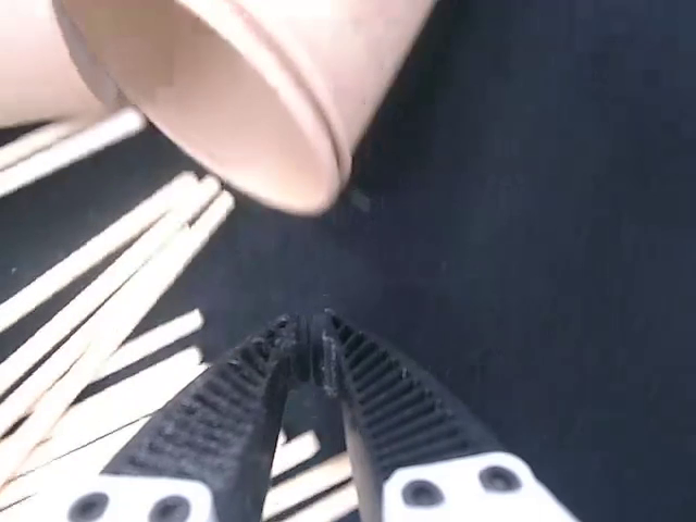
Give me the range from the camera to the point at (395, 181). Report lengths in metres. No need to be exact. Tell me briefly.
It's 0.15m away.
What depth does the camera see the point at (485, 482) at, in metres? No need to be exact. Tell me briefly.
0.08m or so.
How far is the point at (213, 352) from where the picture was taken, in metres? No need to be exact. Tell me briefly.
0.14m.
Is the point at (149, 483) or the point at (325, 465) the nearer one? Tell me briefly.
Should be the point at (149, 483).
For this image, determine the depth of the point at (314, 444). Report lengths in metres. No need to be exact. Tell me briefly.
That's 0.14m.
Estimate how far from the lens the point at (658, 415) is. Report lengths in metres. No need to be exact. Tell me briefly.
0.14m.
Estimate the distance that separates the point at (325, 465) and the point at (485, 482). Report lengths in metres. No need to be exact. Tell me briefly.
About 0.07m apart.
